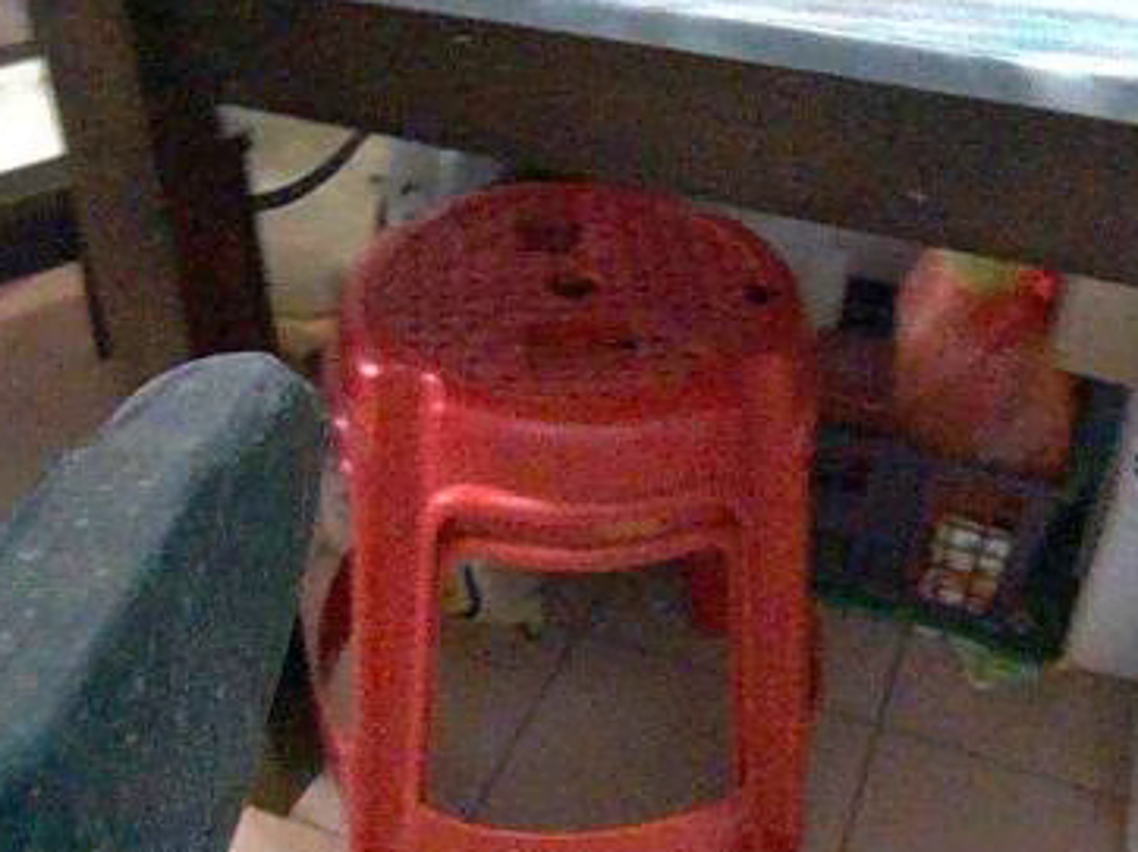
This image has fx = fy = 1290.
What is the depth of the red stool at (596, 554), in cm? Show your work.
Physical size ≈ 28.0 cm
Edge pixels: (349, 557), (804, 552)
Size in pixels = √((804 - 349)² + (557 - 552)²) = 455 px
Depth = focal length · physical size / size in pixels = 1290 · 28.0 / 455 = 79.4 cm
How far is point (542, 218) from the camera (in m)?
0.877
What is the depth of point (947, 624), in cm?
118.2
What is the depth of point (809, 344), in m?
0.780
